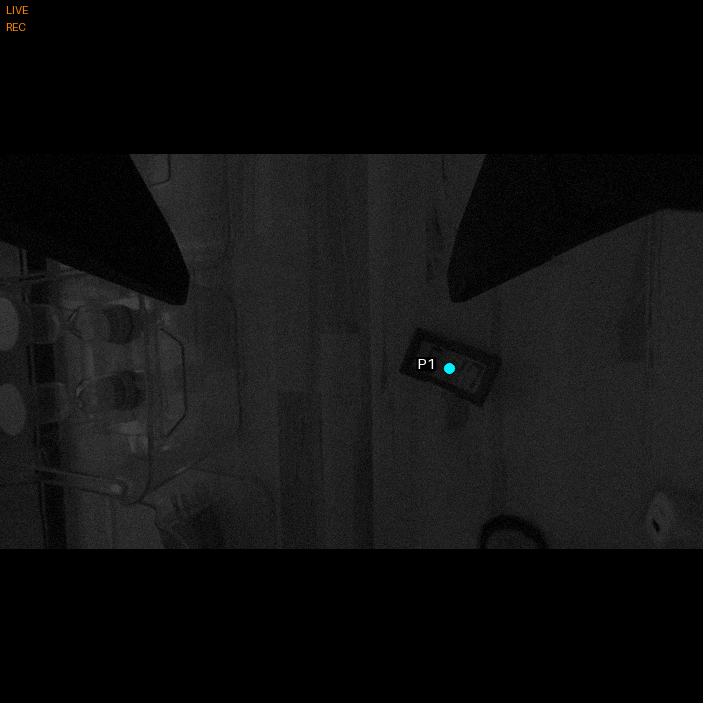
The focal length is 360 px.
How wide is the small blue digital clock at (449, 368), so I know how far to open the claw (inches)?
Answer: 1.3 in
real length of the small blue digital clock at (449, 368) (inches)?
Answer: 2.4 in
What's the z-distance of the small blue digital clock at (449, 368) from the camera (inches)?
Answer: 9.8 in
